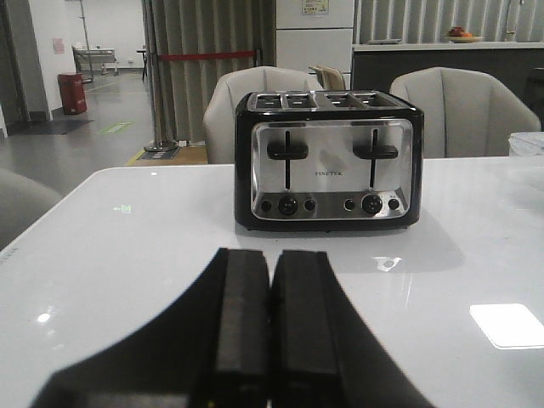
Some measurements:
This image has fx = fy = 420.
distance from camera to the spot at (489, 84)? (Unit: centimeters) The depth is 147.1cm.
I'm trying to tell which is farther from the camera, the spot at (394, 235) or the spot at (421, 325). Looks like the spot at (394, 235).
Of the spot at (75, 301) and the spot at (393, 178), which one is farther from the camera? The spot at (393, 178) lies farther out.
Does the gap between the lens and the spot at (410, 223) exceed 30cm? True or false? true
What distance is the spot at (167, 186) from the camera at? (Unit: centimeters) Close to 79.6cm.
